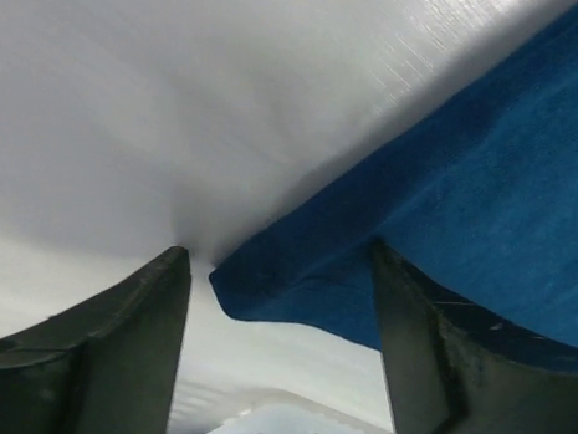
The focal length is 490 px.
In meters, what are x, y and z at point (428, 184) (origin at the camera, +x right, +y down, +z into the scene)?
(0.036, -0.008, 0.126)

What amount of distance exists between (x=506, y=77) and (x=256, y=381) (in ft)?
0.535

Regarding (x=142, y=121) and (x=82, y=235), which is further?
(x=82, y=235)

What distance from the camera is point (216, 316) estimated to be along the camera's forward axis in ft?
0.588

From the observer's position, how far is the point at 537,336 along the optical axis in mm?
83

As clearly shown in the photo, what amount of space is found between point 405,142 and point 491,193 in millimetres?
33

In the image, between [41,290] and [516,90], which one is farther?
[41,290]

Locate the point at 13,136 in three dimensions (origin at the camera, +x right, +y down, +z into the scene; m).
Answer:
(-0.070, -0.020, 0.120)

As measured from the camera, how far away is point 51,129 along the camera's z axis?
119mm

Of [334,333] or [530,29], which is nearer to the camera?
[530,29]

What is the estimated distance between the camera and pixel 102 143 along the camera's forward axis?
0.122m

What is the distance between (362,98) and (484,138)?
0.104 feet

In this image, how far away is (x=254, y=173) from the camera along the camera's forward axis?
13.0 cm

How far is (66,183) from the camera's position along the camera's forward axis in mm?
132

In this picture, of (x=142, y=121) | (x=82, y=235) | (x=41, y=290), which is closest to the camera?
(x=142, y=121)

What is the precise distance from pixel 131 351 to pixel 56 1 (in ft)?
0.235

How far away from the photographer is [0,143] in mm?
121

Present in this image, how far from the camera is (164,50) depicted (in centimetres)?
10.4

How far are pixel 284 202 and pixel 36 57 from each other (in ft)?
0.234

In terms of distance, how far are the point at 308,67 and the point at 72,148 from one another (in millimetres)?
64

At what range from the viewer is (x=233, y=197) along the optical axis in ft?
0.446

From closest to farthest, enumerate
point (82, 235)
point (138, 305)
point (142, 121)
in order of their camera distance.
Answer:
1. point (138, 305)
2. point (142, 121)
3. point (82, 235)

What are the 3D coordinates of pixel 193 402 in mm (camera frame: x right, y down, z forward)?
(-46, 88, 232)
